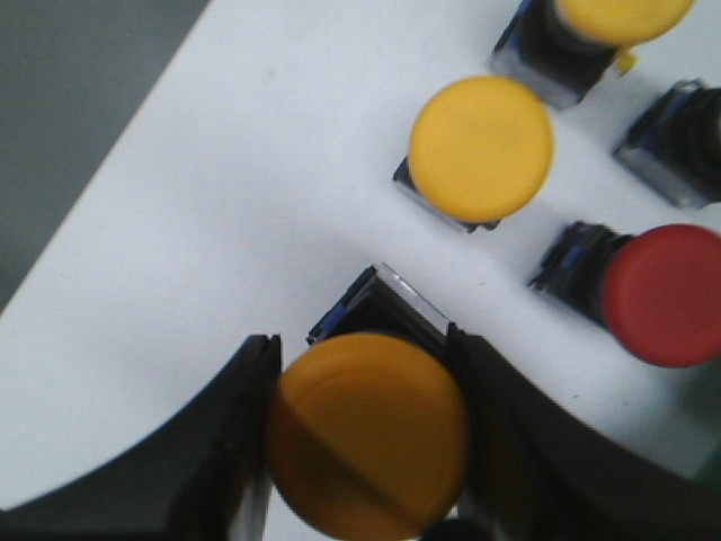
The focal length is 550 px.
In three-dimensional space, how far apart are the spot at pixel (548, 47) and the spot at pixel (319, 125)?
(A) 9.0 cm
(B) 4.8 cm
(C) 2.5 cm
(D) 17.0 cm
(A)
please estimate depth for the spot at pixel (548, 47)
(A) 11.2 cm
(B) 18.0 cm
(B)
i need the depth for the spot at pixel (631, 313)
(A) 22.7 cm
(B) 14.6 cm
(B)
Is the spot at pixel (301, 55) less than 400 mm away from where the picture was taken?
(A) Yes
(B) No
(A)
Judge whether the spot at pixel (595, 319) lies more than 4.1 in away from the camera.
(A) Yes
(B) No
(A)
